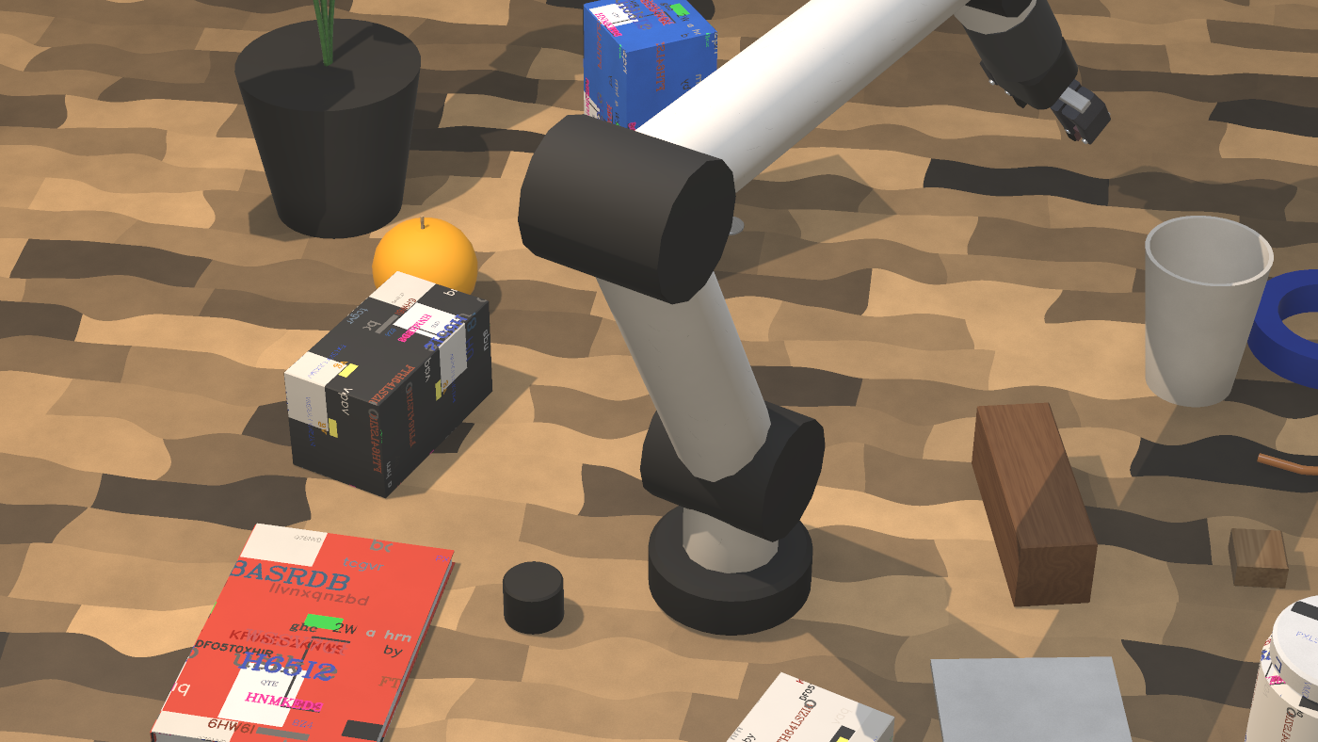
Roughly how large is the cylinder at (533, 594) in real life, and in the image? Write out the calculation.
Real size ≈ 4.4 cm
Edges: (533, 561), (533, 634)
Apparent size = 634 − 561 = 73 px
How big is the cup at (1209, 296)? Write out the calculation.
Real size ≈ 12.7 cm
Edges: (1209, 217), (1209, 405)
Apparent size = 405 − 217 = 188 px
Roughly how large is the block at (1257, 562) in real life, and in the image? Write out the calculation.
Real size ≈ 3.7 cm
Edges: (1256, 587), (1259, 530)
Apparent size = √((1259 − 1256)² + (587 − 530)²) = 57 px
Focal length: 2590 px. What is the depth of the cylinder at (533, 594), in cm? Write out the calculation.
Depth = focal length × real size ÷ apparent size = 2590 × 4.4 ÷ 73 = 156.1 cm
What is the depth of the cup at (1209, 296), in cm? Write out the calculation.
Depth = focal length × real size ÷ apparent size = 2590 × 12.7 ÷ 188 = 175.0 cm
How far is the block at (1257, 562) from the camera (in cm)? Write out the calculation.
Depth = focal length × real size ÷ apparent size = 2590 × 3.7 ÷ 57 = 168.1 cm
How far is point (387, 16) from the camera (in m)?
2.18
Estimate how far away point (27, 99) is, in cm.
206.8
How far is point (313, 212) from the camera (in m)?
1.89
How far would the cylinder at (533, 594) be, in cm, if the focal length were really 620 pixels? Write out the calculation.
Depth = focal length × real size ÷ apparent size = 620 × 4.4 ÷ 73 = 37.4 cm
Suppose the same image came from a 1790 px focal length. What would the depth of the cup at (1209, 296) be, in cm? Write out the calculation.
Depth = focal length × real size ÷ apparent size = 1790 × 12.7 ÷ 188 = 120.9 cm
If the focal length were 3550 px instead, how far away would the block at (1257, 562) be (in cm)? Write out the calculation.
Depth = focal length × real size ÷ apparent size = 3550 × 3.7 ÷ 57 = 230.4 cm
